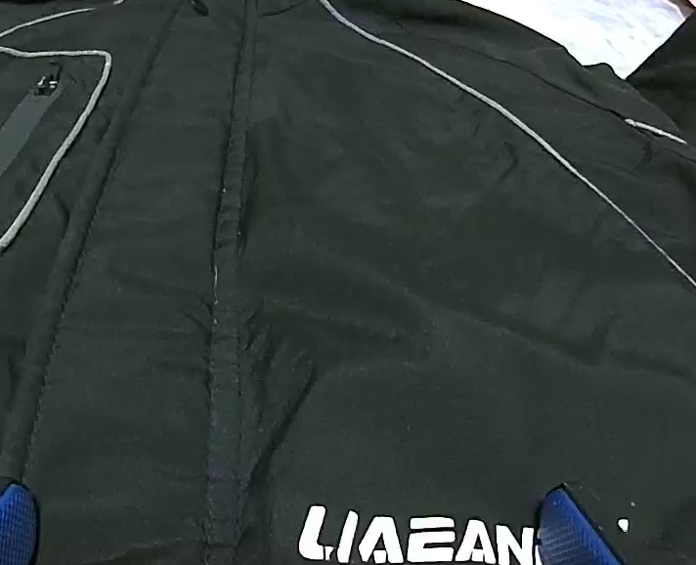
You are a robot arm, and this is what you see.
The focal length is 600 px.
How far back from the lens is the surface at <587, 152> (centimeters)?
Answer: Its depth is about 23 cm.
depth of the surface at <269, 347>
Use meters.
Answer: Maybe 0.12 m.
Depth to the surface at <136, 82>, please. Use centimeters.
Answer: The surface at <136, 82> sits about 22 cm away.
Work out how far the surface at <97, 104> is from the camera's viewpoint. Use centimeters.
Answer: 20 cm or so.
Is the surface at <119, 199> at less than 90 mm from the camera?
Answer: no
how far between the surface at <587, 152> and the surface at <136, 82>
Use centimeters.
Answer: That's roughly 18 cm.
